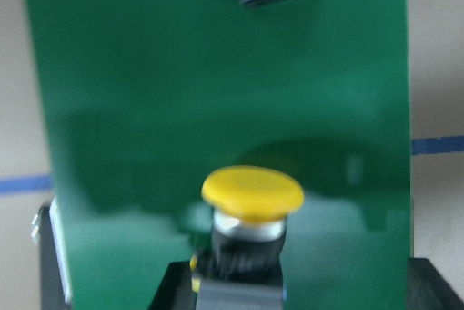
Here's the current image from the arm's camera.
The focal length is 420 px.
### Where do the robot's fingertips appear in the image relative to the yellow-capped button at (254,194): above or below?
below

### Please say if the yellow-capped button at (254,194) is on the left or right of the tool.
left

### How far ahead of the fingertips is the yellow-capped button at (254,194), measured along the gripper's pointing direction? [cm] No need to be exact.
2

